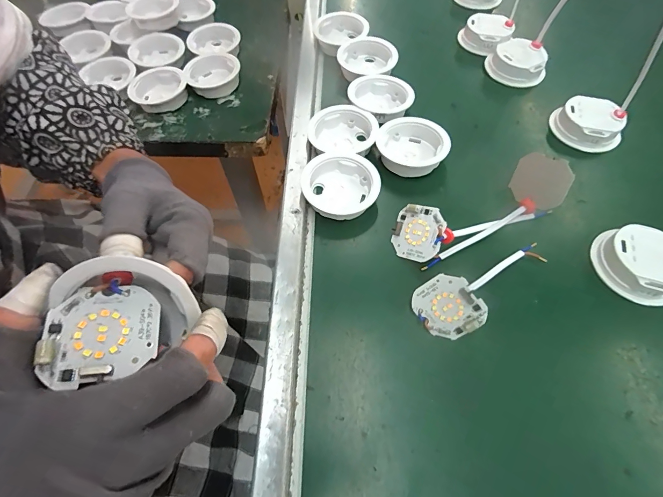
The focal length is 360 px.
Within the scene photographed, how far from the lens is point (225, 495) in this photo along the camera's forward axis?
35.6cm

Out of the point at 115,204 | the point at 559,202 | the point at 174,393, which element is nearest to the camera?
the point at 174,393

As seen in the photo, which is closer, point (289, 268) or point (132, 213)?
point (132, 213)

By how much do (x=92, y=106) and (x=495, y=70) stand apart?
440 mm

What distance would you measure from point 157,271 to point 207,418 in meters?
0.072

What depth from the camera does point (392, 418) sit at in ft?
3.113

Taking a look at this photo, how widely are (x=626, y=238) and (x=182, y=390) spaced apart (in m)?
0.351

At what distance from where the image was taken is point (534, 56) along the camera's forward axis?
17.16 inches

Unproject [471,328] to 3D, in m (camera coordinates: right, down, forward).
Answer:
(0.103, 0.059, 0.263)

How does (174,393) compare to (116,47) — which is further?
(116,47)

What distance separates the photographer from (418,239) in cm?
30.8

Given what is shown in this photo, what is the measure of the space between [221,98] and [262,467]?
42.6 cm

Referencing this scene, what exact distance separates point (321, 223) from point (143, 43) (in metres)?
0.408

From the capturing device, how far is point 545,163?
330 millimetres

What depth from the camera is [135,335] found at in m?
0.171

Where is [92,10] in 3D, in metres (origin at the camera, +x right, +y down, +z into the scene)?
(-0.362, -0.361, 0.544)

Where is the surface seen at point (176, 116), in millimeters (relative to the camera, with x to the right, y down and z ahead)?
(-197, -167, 455)

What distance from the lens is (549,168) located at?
1.076ft

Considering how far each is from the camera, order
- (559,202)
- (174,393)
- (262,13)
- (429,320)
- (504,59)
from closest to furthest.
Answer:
(174,393) < (429,320) < (559,202) < (504,59) < (262,13)

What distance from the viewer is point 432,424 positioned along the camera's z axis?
989 mm

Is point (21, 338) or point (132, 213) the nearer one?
point (21, 338)

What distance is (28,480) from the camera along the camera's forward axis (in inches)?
4.95

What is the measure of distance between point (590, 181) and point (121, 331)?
1.854 m
